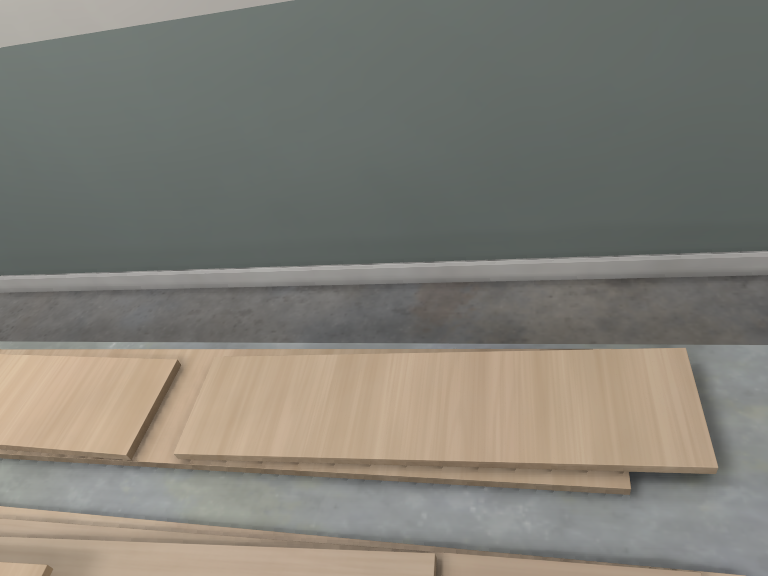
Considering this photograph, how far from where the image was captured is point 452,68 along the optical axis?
171.1 centimetres

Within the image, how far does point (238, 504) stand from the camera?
91.4 cm

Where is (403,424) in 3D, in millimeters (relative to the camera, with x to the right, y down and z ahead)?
(30, 210, 913)

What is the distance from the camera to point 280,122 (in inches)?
76.47

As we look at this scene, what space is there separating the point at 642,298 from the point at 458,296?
64.3 centimetres

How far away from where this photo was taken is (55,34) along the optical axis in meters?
1.855

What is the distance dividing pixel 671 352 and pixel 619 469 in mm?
215

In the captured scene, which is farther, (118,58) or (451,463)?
(118,58)

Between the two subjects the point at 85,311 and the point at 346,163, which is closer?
the point at 346,163

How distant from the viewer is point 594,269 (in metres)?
2.138

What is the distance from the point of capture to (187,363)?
3.701 feet

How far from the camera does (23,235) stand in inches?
101.55

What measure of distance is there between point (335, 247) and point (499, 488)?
1.563 metres

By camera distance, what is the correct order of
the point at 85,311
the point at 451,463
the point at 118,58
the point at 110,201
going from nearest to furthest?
the point at 451,463 < the point at 118,58 < the point at 110,201 < the point at 85,311

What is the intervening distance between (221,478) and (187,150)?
1450 millimetres

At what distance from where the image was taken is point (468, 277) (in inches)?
89.59

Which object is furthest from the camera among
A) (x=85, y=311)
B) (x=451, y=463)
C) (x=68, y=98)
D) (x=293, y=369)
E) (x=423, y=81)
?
(x=85, y=311)

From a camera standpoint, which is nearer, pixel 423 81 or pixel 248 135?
pixel 423 81

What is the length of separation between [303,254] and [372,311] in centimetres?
36.3

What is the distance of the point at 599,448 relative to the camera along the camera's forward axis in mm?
821

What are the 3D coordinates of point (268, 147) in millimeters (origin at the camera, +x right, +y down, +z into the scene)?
(-393, -478, 2022)

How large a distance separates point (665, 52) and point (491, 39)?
18.08 inches

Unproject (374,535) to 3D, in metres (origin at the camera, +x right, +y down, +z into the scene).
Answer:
(-0.013, 0.348, 0.836)
